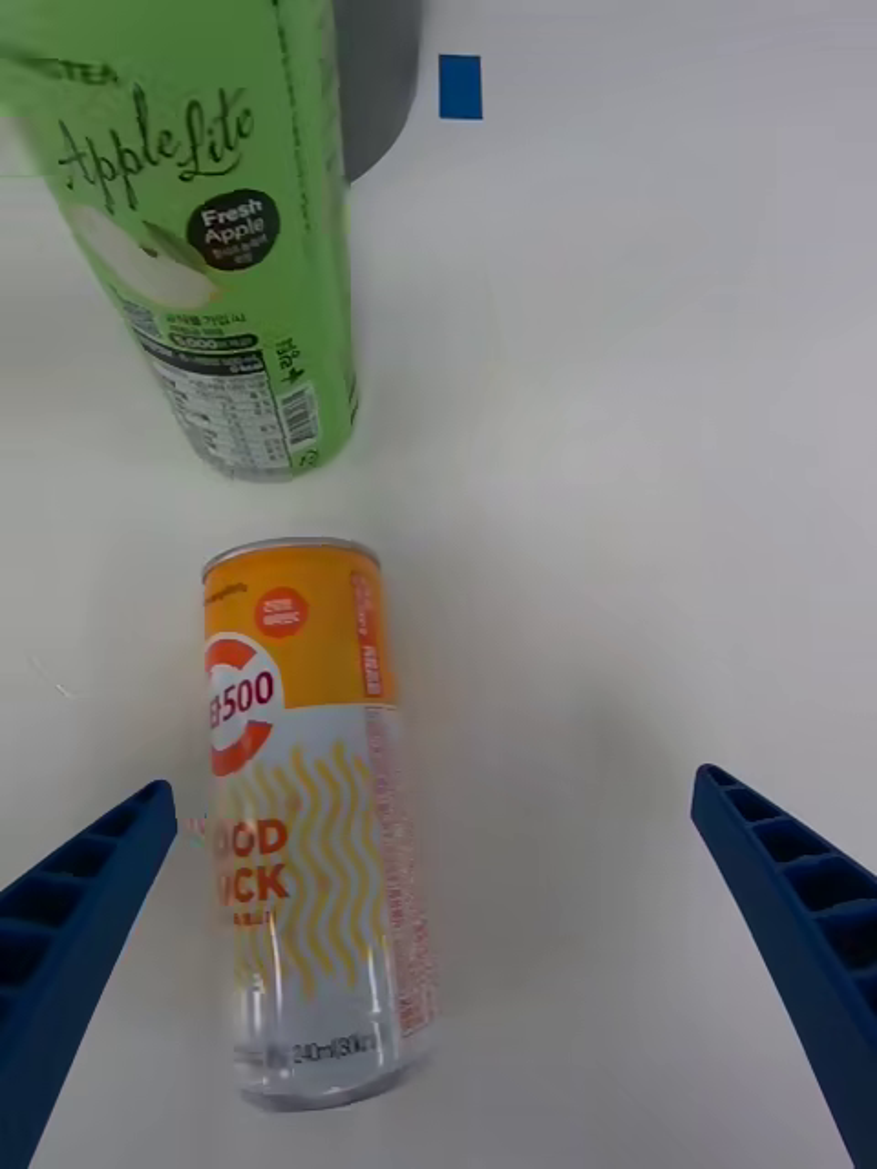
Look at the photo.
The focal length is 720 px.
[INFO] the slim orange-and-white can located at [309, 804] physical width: 0.049 m
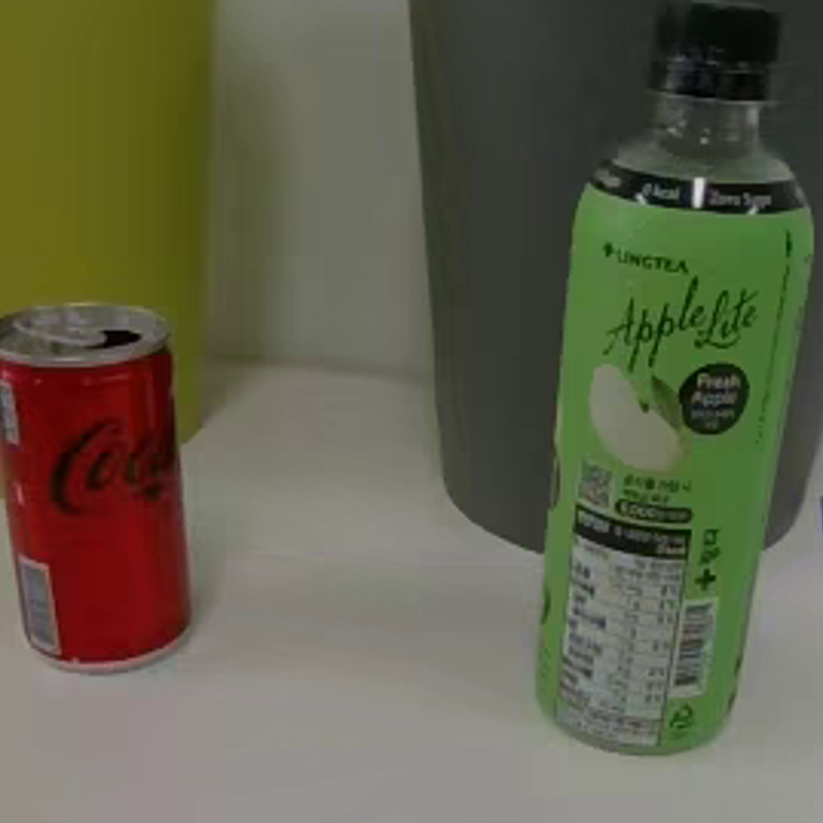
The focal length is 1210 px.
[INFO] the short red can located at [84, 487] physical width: 0.050 m
